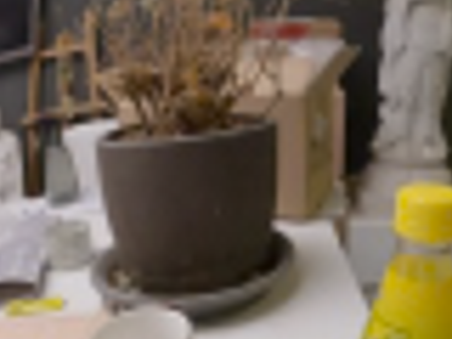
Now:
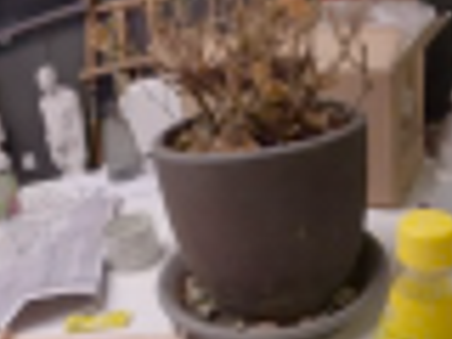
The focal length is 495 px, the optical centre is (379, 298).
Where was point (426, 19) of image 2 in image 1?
[337, 48]
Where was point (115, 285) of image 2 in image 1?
[52, 280]
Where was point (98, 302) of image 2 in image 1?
[37, 291]
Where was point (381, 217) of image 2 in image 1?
[290, 226]
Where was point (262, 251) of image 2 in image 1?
[183, 225]
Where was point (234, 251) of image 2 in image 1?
[159, 226]
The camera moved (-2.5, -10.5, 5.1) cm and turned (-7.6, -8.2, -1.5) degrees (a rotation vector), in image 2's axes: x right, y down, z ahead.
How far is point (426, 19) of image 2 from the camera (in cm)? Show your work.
Same point in image 1: (337, 48)
Lens distortion: too large to triangulate
Depth ≈ 62.9 cm
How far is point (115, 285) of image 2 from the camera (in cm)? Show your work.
Same point in image 1: (52, 280)
Lens distortion: too large to triangulate
Depth ≈ 61.1 cm
